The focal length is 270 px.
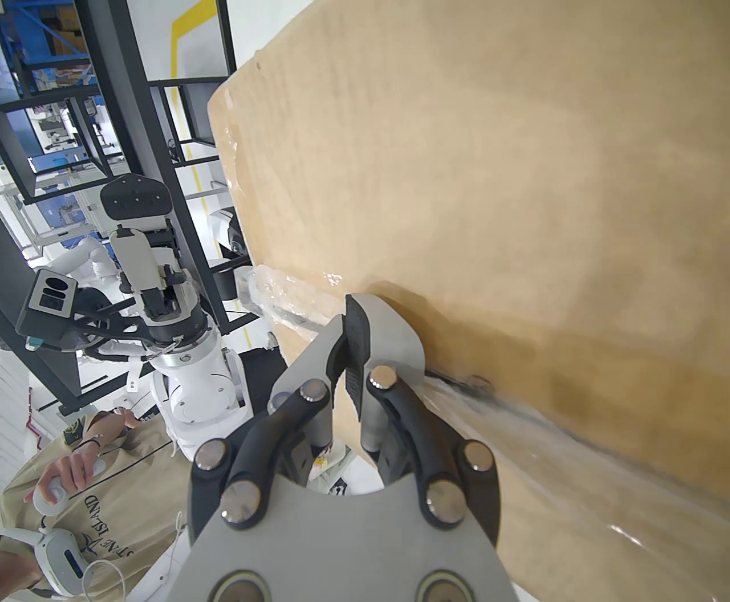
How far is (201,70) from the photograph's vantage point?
4.547 ft

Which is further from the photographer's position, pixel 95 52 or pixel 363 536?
pixel 95 52

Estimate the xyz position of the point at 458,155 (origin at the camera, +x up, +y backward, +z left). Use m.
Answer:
(0.038, -0.069, -0.027)

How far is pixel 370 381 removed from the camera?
8.2 centimetres

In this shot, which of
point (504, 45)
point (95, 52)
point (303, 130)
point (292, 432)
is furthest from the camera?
point (95, 52)

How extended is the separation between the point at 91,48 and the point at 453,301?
2.915ft

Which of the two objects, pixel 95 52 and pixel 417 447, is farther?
pixel 95 52

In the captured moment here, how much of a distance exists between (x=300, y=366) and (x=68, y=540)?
914mm

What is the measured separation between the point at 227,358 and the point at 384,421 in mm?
333

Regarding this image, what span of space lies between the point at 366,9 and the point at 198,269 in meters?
0.592

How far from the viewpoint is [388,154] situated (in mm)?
84

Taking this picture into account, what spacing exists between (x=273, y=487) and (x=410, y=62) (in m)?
0.106

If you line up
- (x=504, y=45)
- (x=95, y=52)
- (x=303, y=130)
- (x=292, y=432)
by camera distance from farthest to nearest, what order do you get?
(x=95, y=52), (x=303, y=130), (x=292, y=432), (x=504, y=45)

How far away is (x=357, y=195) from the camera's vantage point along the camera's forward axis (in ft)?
0.334

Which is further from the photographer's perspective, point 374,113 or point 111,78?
point 111,78

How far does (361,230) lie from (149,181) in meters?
0.256

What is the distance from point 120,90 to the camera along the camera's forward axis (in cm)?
50.2

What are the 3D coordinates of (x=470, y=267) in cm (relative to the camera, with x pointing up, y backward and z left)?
(1.1, -8.2, -3.5)

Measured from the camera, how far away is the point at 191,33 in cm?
131.3

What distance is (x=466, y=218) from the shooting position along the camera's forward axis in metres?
0.075

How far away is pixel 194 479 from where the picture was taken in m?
0.063

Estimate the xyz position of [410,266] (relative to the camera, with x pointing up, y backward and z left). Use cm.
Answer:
(1.3, -9.9, -2.0)

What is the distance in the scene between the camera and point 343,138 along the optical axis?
94 mm
